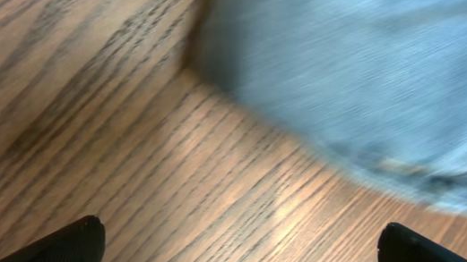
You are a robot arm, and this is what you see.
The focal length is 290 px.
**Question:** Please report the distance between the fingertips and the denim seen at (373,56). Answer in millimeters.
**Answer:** 131 millimeters

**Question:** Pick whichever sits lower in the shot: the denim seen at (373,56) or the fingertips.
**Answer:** the fingertips

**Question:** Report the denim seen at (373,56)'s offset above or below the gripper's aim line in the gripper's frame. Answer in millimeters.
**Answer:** up: 37 millimeters

